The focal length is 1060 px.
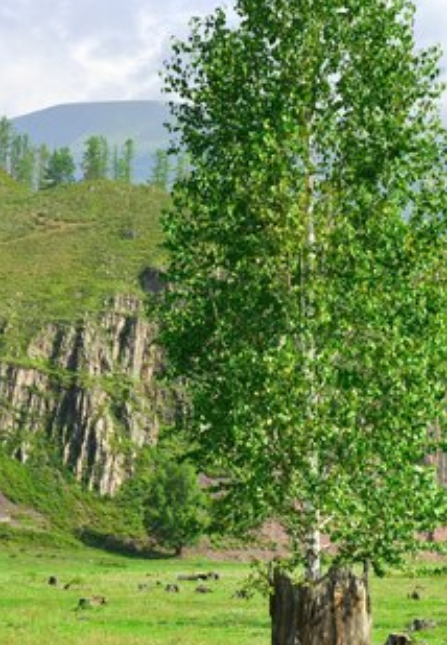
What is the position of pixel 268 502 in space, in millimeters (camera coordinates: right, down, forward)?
(1304, 5042, 30713)

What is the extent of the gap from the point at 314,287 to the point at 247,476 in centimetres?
568

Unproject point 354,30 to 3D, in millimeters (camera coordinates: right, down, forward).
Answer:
(4090, -9196, 32519)

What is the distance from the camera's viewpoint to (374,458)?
30.6 meters

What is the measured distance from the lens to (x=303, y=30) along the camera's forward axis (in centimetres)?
3262

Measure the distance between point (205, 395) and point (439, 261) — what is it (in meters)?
8.14

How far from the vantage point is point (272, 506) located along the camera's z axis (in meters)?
30.7

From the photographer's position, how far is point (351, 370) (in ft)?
101

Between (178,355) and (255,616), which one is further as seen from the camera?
(255,616)

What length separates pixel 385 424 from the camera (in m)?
30.3

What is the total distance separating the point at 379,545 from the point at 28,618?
144 ft

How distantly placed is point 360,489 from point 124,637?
3422 cm

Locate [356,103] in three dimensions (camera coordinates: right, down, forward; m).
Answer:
(4.11, -6.80, 32.30)

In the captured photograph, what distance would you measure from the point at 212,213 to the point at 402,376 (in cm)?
756

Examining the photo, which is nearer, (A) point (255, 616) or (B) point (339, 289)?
(B) point (339, 289)

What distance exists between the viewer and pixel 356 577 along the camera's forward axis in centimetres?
3059

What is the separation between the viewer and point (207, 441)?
3210 centimetres

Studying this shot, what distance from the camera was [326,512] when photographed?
3008 cm

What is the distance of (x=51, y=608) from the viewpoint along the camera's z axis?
248 feet

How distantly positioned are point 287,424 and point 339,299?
3.98 metres

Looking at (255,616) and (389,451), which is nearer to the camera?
(389,451)
